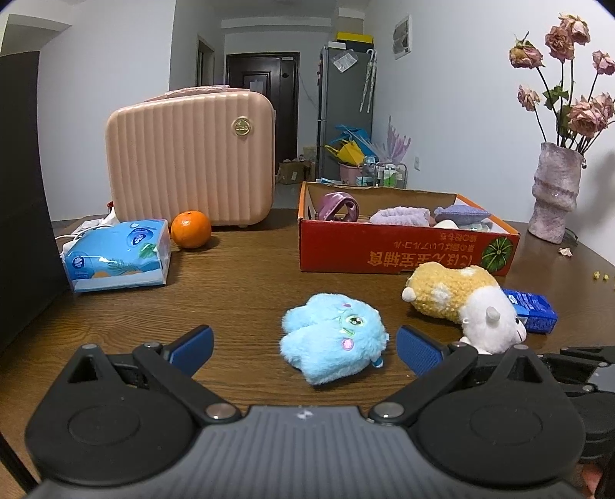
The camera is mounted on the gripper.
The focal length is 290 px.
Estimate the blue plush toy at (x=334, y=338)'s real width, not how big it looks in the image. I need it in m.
It's about 0.086 m across.

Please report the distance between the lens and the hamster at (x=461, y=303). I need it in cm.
About 24.2 cm from the camera.

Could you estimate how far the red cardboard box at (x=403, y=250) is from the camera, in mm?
Around 351 mm.

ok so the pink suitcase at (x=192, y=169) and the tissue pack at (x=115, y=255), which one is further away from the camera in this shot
The more distant is the pink suitcase.

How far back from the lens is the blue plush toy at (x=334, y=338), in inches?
Approximately 8.3 in.

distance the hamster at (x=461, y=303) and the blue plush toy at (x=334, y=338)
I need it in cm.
13.1 cm or so.

